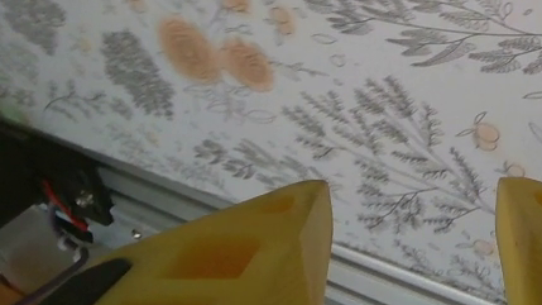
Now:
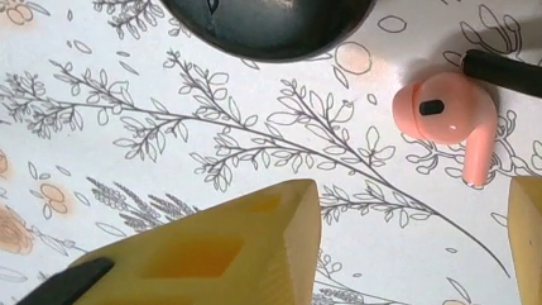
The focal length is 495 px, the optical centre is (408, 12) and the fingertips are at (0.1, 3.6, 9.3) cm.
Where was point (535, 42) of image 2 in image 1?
out of view
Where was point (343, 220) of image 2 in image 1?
out of view
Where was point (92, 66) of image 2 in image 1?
out of view
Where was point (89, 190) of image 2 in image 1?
[302, 1]
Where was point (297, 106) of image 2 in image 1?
out of view
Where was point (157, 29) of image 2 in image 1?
out of view
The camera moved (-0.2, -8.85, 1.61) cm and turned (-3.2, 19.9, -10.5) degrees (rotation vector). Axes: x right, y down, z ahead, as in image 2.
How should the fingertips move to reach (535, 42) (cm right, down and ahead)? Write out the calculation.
Match in image 1: out of view, so can't triangulate
Estimated depth ≈ 10.4 cm
Right of the camera = (x - centre x) * depth / focal length = (535 - 408) * 10.4 / 495 = 2.7 cm
Down from the camera = (y - centre y) * depth / focal length = (42 - 12) * 10.4 / 495 = 0.6 cm
Offset = (right, down, depth) - fingertips = (2.7, 0.6, 10.4) - (0.1, 3.6, 9.3) = (2.6, -3.0, 1.1) cm
Between the fingers? no
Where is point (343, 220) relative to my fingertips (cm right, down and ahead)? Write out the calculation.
Match in image 1: out of view, so can't triangulate
Estimated depth ≈ 14.2 cm
Right of the camera = (x - centre x) * depth / focal length = (343 - 408) * 14.2 / 495 = -1.9 cm
Down from the camera = (y - centre y) * depth / focal length = (220 - 12) * 14.2 / 495 = 6.0 cm
Offset = (right, down, depth) - fingertips = (-1.9, 6.0, 14.2) - (0.1, 3.6, 9.3) = (-2.0, 2.4, 4.9) cm
Between the fingers? no
